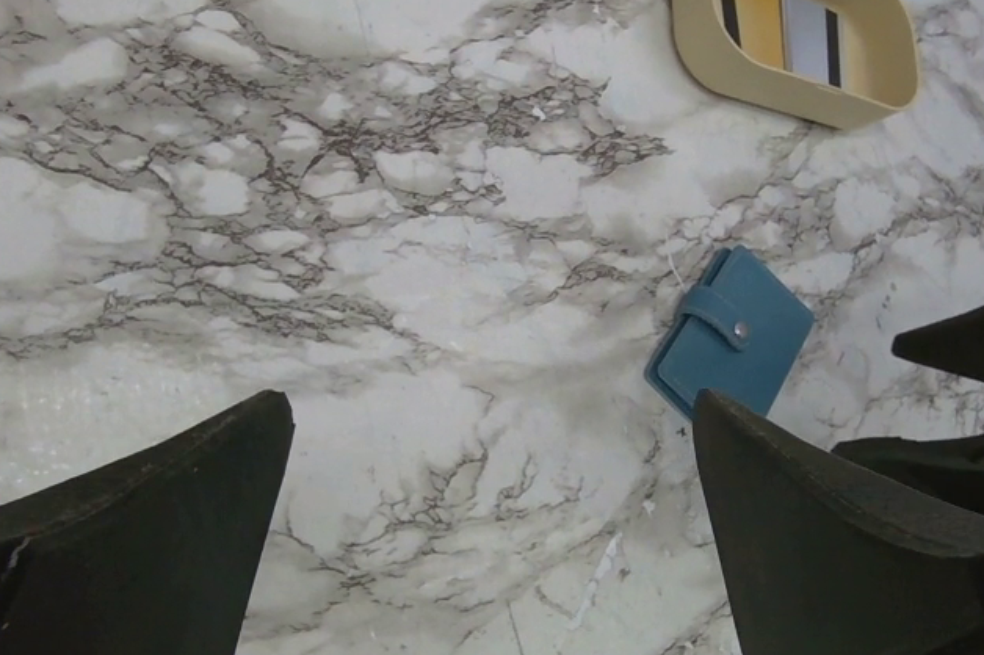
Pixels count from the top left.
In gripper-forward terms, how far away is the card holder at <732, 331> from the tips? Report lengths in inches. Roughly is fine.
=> 6 in
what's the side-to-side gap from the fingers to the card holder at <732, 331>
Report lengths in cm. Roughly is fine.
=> Right by 13 cm
